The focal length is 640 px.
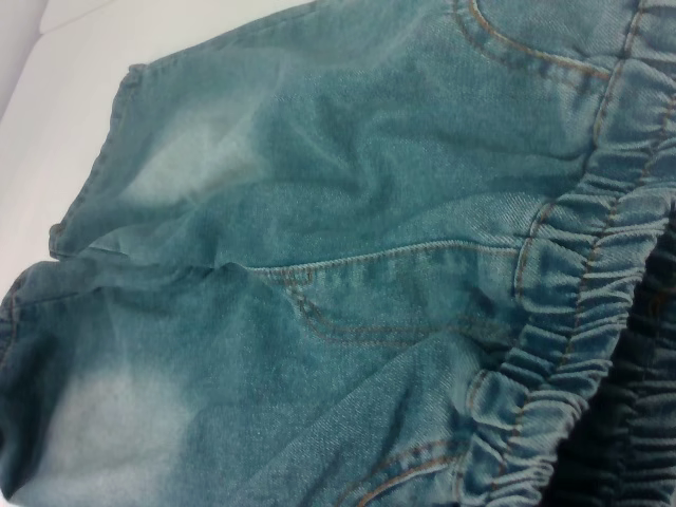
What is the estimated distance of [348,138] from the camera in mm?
323

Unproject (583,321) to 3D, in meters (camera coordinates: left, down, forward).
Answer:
(-0.081, 0.023, 0.219)

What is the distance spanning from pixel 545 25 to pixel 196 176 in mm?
243

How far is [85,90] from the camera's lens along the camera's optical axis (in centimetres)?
64.7

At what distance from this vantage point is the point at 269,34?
1.399ft

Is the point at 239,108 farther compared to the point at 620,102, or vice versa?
the point at 239,108

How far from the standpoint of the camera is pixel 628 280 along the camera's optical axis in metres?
0.212

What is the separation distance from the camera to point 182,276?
1.285 ft

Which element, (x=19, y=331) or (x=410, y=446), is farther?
(x=19, y=331)

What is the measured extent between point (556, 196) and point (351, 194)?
10.9 centimetres

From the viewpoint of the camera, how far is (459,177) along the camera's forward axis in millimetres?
273

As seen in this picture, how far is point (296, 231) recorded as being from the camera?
33.6cm

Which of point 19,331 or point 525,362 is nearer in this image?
point 525,362

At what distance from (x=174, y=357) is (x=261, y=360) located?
78mm

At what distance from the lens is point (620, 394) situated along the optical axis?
211 millimetres

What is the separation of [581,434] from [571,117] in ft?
0.380

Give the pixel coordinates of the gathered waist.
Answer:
(592,318)

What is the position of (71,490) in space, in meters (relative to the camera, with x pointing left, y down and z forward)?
(0.171, 0.148, 0.405)
